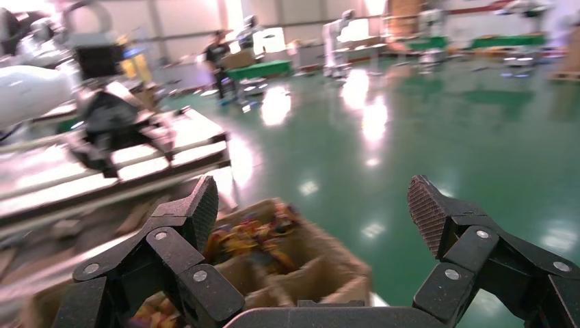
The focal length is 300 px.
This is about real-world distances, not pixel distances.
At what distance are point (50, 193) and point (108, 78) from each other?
848 mm

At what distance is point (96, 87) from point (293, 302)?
15.76 inches

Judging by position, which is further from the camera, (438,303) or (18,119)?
(18,119)

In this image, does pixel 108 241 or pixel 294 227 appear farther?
pixel 108 241

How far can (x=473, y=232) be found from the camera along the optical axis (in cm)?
9.9

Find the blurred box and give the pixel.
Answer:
(307,264)

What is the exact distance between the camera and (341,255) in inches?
16.68

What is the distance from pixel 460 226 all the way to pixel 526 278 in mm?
23

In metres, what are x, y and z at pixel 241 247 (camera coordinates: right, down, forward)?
(-0.081, 0.126, 0.472)

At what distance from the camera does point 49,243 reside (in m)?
1.354

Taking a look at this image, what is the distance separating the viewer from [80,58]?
377mm

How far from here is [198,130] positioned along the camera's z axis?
1.298 m

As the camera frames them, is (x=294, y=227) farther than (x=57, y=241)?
No

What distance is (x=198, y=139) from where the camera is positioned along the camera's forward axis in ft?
3.922

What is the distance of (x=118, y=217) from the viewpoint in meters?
1.504

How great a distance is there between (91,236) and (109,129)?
1.265 metres

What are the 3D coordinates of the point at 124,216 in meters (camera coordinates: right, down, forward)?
(-0.854, 0.250, 1.507)

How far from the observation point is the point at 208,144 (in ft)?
3.990
